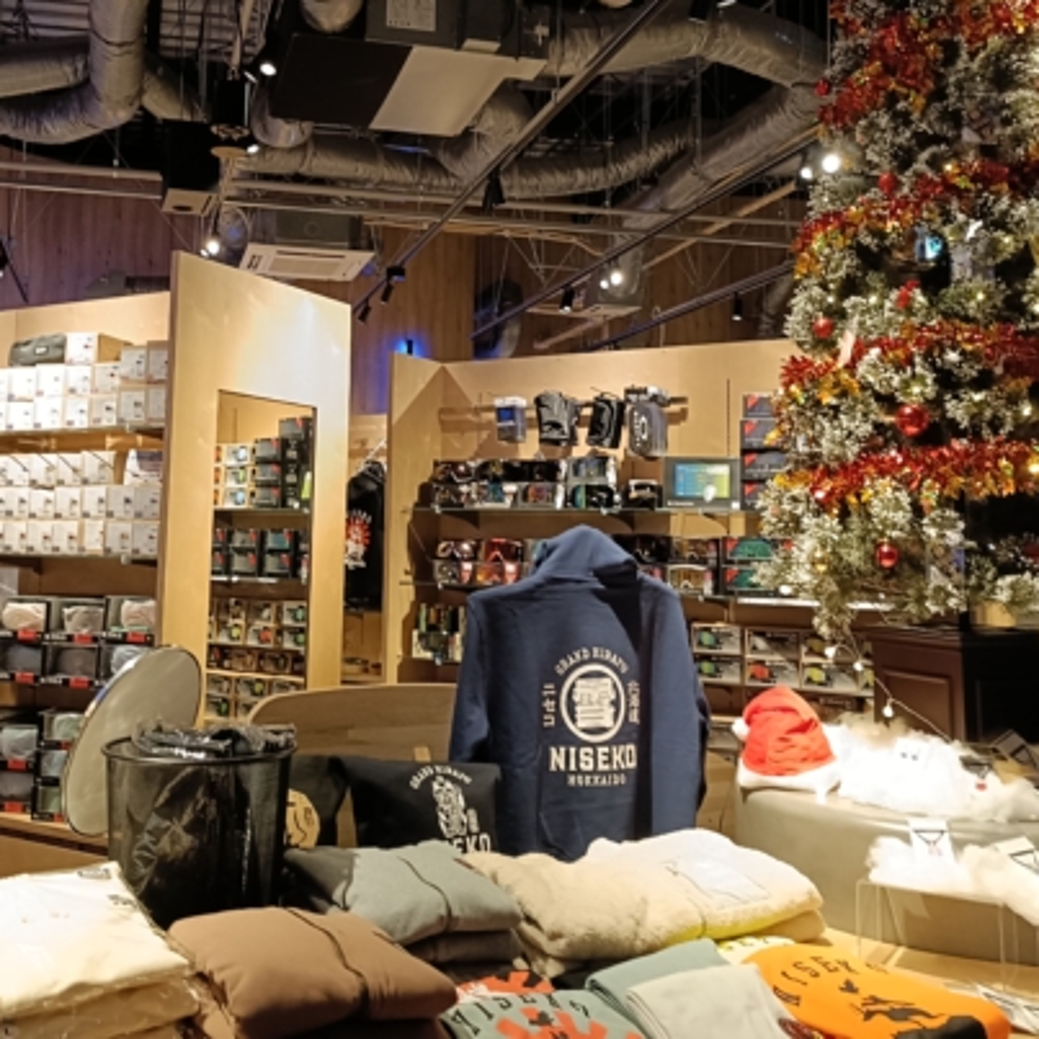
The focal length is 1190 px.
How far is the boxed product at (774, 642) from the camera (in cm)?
474.2
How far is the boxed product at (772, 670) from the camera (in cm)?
473.0
